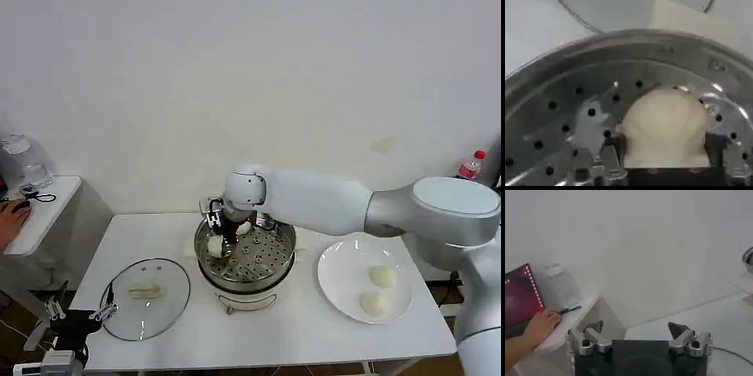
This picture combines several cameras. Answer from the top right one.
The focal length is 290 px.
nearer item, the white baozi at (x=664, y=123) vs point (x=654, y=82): the white baozi at (x=664, y=123)
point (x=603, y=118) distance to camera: 25.1 centimeters
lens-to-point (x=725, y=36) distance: 22.8 centimeters
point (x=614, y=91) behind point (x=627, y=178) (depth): 12.1 centimeters
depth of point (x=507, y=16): 39.2 centimeters
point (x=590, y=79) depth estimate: 24.9 centimeters
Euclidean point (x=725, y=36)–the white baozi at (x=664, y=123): 9.8 centimeters
